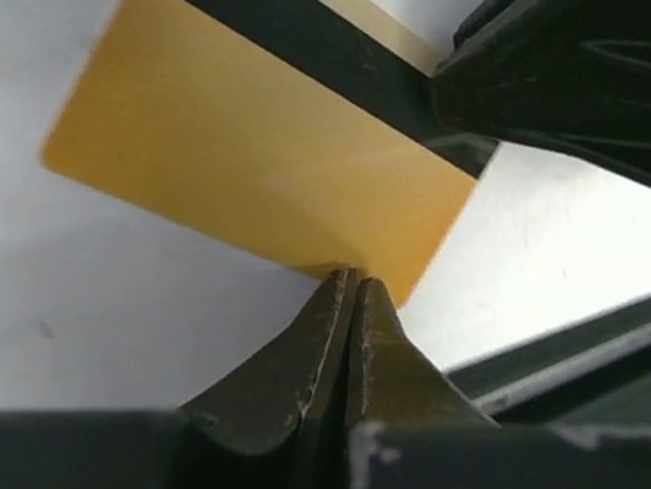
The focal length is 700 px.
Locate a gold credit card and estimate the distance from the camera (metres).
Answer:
[261, 117], 0.129 metres

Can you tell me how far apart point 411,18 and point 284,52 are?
2.7cm

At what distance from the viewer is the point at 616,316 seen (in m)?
0.201

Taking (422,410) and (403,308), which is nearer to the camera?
(422,410)

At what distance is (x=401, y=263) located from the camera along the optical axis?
15.6 cm

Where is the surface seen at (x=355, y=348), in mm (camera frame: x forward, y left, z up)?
(102, -5, -15)

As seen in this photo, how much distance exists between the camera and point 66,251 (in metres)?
0.124

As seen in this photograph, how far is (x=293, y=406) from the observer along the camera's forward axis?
3.17 inches

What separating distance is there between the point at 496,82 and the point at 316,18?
0.035 meters

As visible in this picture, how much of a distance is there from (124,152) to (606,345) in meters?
0.154

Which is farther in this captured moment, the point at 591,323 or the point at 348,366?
the point at 591,323

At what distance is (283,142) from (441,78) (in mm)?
32

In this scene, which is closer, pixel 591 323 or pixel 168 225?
pixel 168 225

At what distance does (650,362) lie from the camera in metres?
0.220

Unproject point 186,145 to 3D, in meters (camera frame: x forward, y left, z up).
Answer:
(0.125, 0.025, 0.018)

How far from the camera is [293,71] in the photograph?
0.419 ft

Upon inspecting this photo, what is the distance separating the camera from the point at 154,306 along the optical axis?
13.5 centimetres

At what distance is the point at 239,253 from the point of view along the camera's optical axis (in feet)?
0.453
